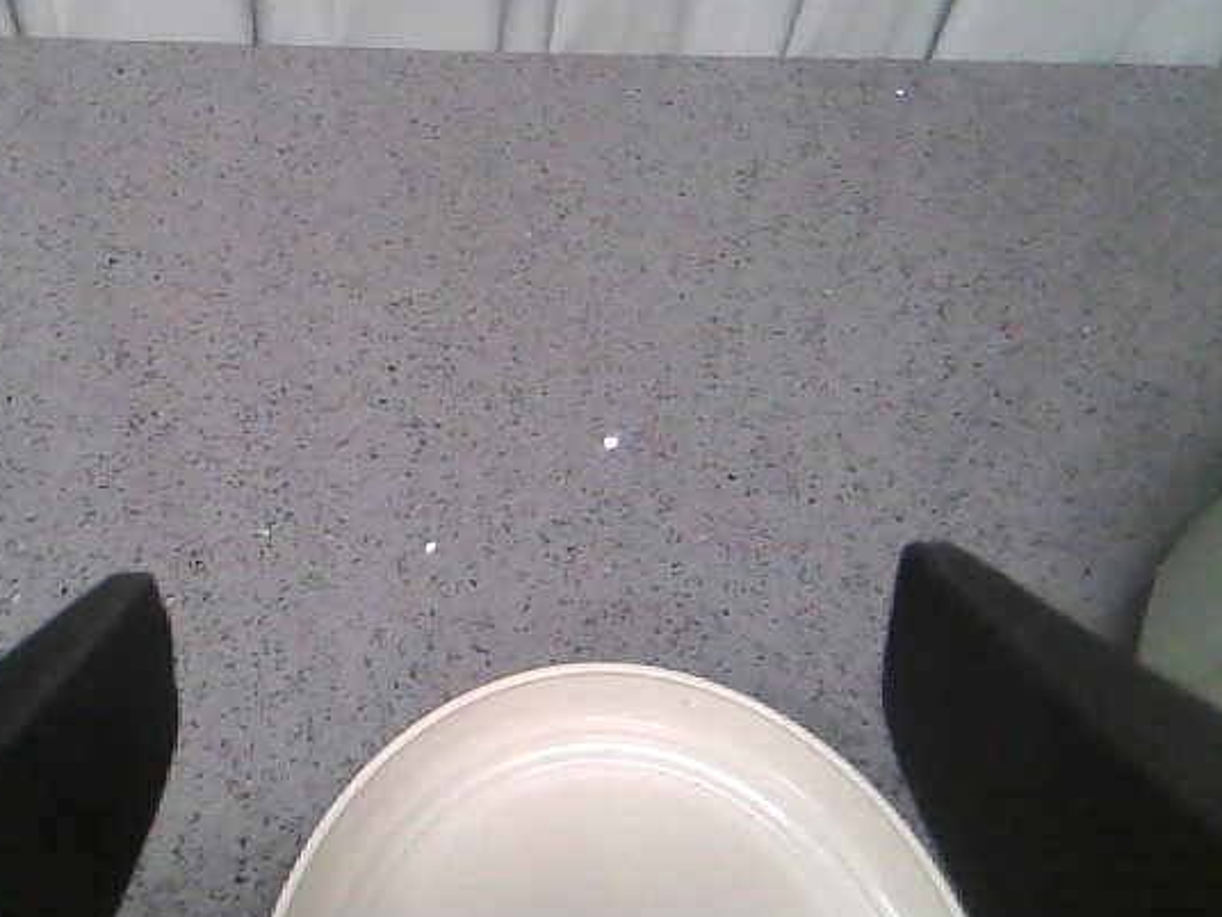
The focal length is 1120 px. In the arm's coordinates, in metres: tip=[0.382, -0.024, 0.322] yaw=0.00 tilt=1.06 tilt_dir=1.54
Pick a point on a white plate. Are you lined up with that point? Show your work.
White plate: pixel (587, 801)
Spot straight below the gripper: below the picture
Error right in the picture ≈ 0.038 m
Error up in the picture ≈ 0.056 m
Picture right, in the arm's axes = (cos(yaw), sin(yaw)) = (cos(0.00), sin(0.00)) = (1.000, 0.000)
Picture up, in the arm's axes = (-sin(yaw), cos(yaw)) = (0.000, 1.000)
Move = error right · picture right + error up · picture up = 0.038 · (1.000, 0.000) + 0.056 · (0.000, 1.000) = (0.038, 0.056) m
Target = tip + move = (0.382, -0.024) + (0.038, 0.056) = (0.420, 0.032) m
Distance to move = √(0.038² + 0.056²) = 0.068 m
Lined up (within 0.02 m)? 0.068 ≥ 0.02, so no
